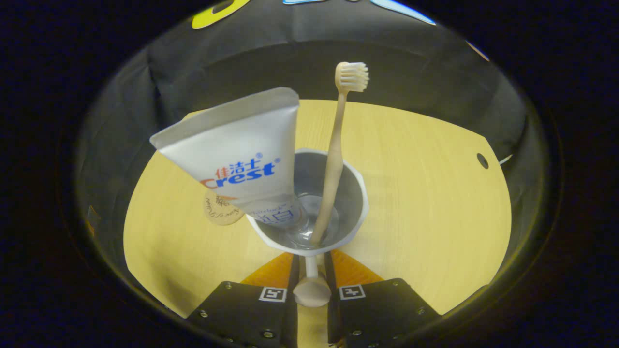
camera proximity the spot at pixel <432, 174> vs the spot at pixel <383, 99> - the spot at pixel <432, 174>
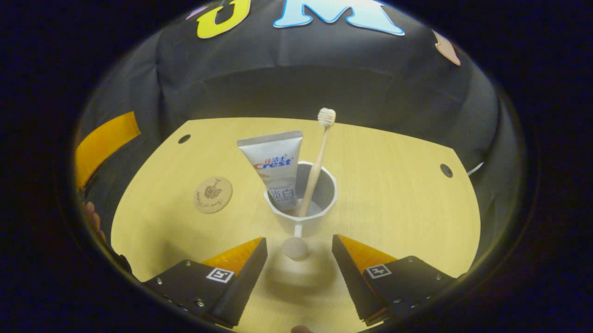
camera proximity the spot at pixel <202, 212> vs the spot at pixel <366, 258> - the spot at pixel <366, 258>
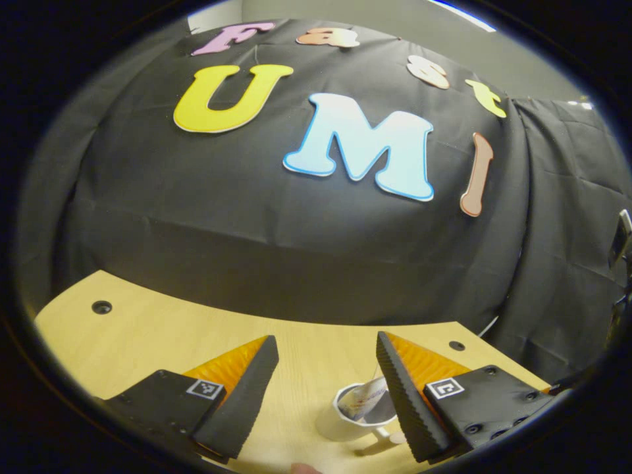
camera proximity the spot at pixel <247, 210> vs the spot at pixel <479, 212> - the spot at pixel <247, 210>
